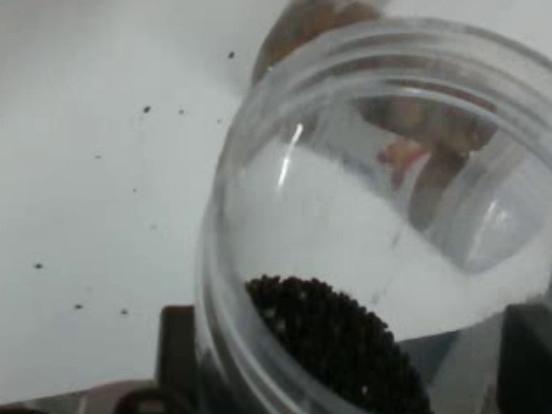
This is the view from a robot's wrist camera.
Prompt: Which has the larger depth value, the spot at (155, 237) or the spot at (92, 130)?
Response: spot at (155, 237)

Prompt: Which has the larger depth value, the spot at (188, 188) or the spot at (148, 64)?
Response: spot at (188, 188)

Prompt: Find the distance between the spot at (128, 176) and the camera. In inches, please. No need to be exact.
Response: 17

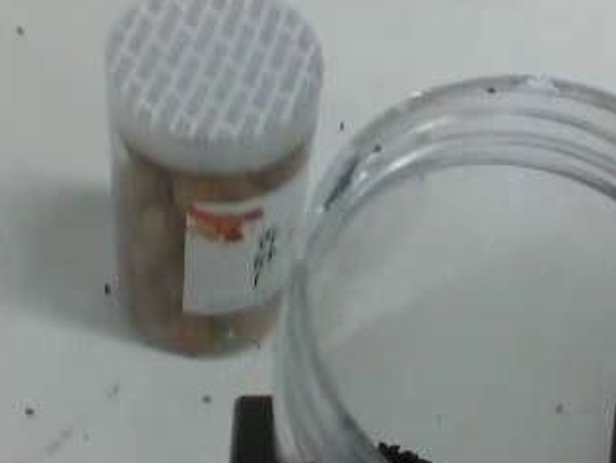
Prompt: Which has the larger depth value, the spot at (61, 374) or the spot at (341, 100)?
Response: spot at (341, 100)

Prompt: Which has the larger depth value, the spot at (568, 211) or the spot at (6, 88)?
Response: spot at (6, 88)

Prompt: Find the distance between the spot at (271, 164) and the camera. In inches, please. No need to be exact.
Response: 14

